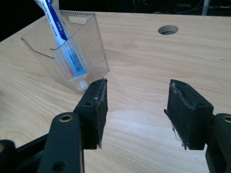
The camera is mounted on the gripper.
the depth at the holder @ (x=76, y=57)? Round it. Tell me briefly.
Roughly 25 cm.

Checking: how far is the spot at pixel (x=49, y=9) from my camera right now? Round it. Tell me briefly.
It's 26 cm away.

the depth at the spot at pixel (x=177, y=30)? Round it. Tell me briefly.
Approximately 39 cm.

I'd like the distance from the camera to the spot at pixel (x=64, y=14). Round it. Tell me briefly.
Around 30 cm.

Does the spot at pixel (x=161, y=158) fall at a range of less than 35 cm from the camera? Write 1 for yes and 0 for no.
1

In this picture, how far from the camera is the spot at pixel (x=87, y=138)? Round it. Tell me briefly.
8 cm or so.

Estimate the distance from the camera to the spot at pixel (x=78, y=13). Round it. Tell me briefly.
It's about 27 cm away.

